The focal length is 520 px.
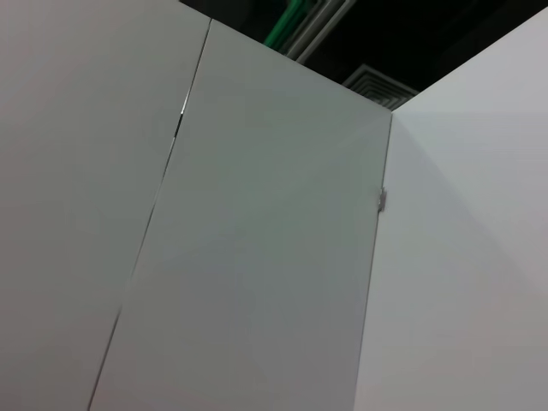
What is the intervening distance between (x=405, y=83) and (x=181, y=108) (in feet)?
8.174

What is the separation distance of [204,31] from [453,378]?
0.658 meters

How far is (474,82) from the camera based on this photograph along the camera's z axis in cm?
87.3

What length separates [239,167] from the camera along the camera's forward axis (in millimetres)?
849

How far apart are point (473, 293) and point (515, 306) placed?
2.94 inches

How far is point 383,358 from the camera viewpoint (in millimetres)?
842

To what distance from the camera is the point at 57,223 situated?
68.6 cm

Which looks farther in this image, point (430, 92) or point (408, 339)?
point (430, 92)

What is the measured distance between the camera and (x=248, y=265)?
0.815 meters

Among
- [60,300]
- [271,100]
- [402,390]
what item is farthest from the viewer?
[271,100]

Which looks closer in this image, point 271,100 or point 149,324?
point 149,324

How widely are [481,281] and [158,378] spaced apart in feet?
1.490

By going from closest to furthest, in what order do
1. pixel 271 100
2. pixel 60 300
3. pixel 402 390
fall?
1. pixel 60 300
2. pixel 402 390
3. pixel 271 100

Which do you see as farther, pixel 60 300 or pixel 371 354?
pixel 371 354

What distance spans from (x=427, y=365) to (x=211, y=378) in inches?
12.15

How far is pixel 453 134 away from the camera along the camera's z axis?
87.9 cm

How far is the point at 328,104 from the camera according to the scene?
983 mm

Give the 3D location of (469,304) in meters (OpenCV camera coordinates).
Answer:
(0.260, 0.134, 0.718)

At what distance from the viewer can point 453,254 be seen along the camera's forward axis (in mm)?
781

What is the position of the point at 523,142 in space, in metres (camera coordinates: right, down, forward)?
(0.339, -0.090, 0.729)

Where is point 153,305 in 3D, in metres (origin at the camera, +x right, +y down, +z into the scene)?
(-0.174, 0.136, 0.719)

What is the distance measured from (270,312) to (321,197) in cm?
23.2

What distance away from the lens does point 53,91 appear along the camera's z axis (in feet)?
2.384
